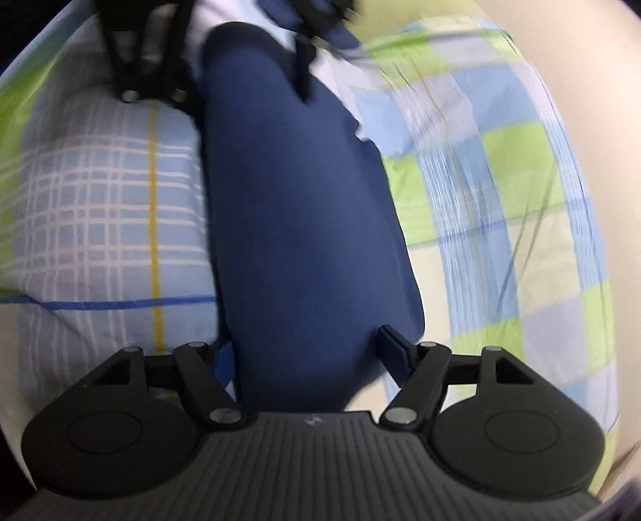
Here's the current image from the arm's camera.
Input: hey which is further back, pixel column 489, row 232 or pixel column 254, row 218
Output: Pixel column 489, row 232
Input: Identify the one closer to the camera: pixel column 285, row 318 or pixel column 473, row 161.
Output: Pixel column 285, row 318
Input: how much deeper in the frame is pixel column 378, row 40 than pixel column 249, row 325
[mm]
Output: 453 mm
Input: Let me check the distance from pixel column 254, row 218 to pixel column 473, row 161. [mm]
Output: 516 mm
Input: Pixel column 563, row 193 — depth in mm?
Output: 430 mm
Input: Measure how far pixel column 563, row 193 and pixel column 378, row 40 are from each other. [mm]
Output: 548 mm
